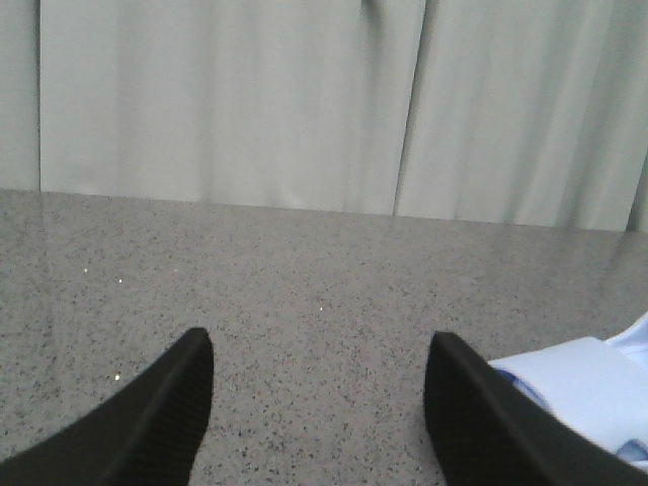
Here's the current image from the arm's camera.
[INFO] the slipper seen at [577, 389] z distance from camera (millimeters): 280
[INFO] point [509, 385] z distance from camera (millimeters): 91
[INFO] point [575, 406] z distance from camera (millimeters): 268
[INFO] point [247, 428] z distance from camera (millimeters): 285
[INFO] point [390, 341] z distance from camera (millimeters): 390
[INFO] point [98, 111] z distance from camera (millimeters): 545
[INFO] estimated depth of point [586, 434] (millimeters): 254
